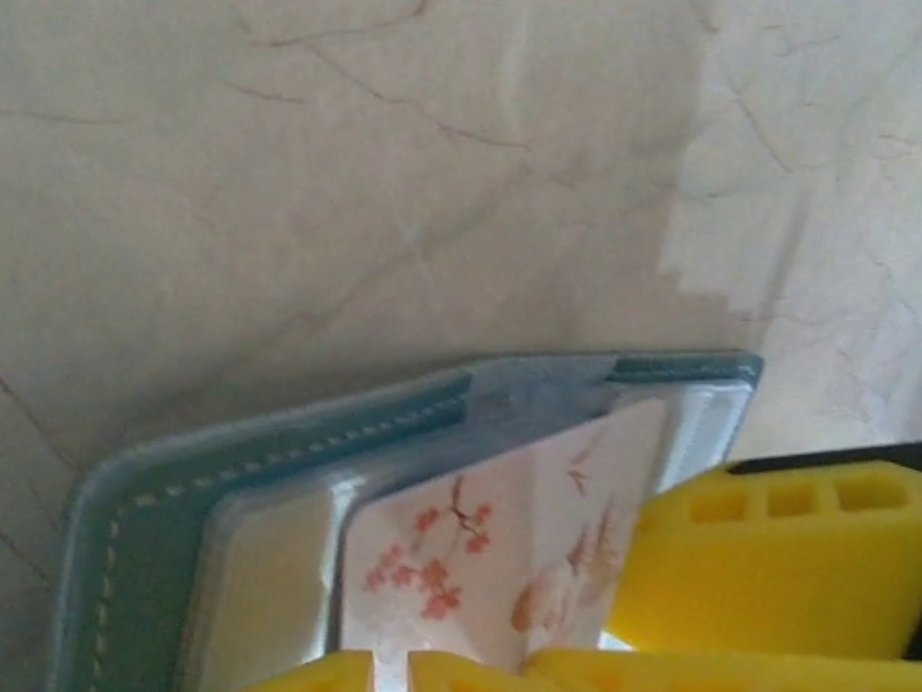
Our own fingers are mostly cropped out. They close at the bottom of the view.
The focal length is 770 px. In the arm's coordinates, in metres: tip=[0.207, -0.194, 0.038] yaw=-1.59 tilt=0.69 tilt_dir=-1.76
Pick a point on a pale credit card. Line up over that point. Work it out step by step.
Pale credit card: pixel (505, 536)
Going straight down, the gripper lands at: (283, 578)
Error right in the picture ≈ 0.025 m
Error up in the picture ≈ 0.006 m
Picture right, in the arm's axes = (cos(yaw), sin(yaw)) = (cos(-1.59), sin(-1.59)) = (-0.019, -1.000)
Picture up, in the arm's axes = (-sin(yaw), cos(yaw)) = (1.000, -0.019)
Move = error right * picture right + error up * picture up = 0.025 * (-0.019, -1.000) + 0.006 * (1.000, -0.019) = (0.006, -0.025) m
Target = tip + move = (0.207, -0.194) + (0.006, -0.025) = (0.213, -0.219) m
Length of the move = sqrt(0.006^2 + (-0.025)^2) = 0.026 m
Lined up before the move (within 0.02 m)? 0.026 >= 0.02, so no
